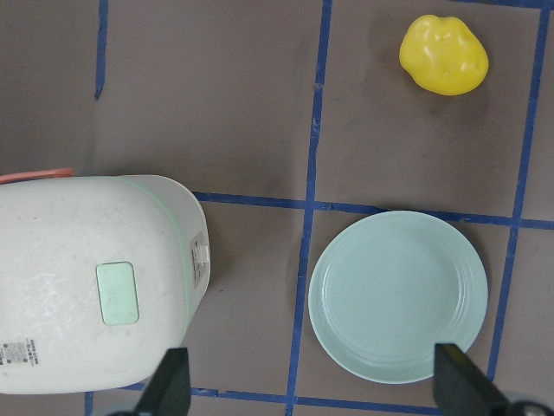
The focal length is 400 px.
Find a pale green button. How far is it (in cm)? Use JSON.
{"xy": [114, 276], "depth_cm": 28.3}
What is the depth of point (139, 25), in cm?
44.4
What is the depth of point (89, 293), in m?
0.28
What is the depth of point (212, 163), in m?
0.46
